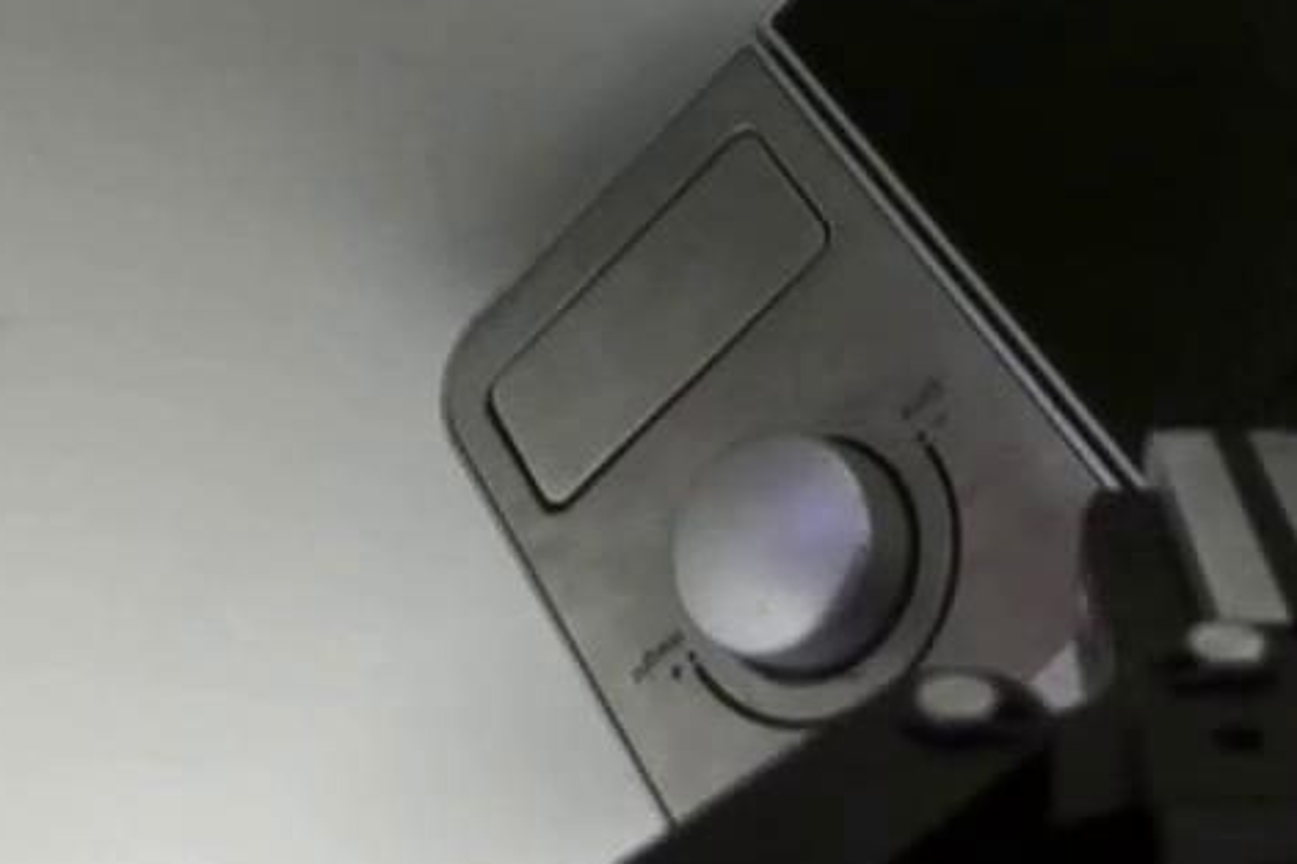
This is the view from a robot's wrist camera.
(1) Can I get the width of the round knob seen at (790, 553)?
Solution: 31 mm
